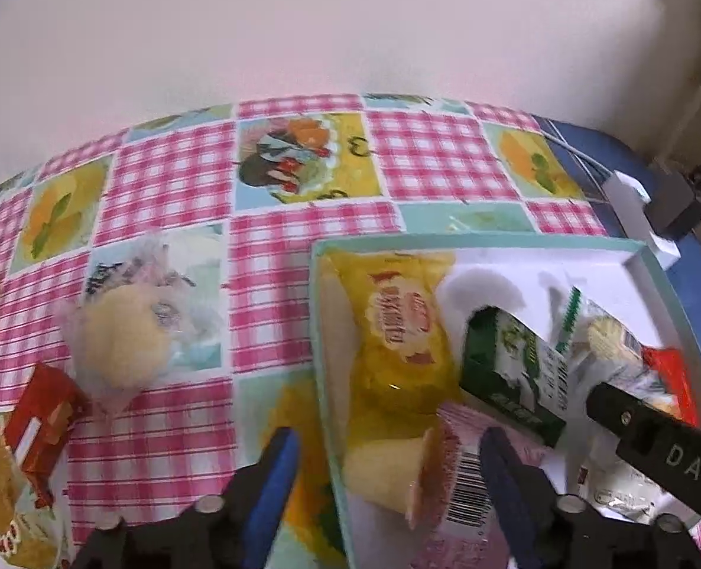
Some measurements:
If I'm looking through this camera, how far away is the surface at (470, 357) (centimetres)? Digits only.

16.3

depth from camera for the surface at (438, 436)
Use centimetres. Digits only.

14.6

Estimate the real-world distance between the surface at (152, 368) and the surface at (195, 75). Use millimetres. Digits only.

299

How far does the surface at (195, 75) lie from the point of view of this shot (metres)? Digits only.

0.308

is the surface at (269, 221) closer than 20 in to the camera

yes

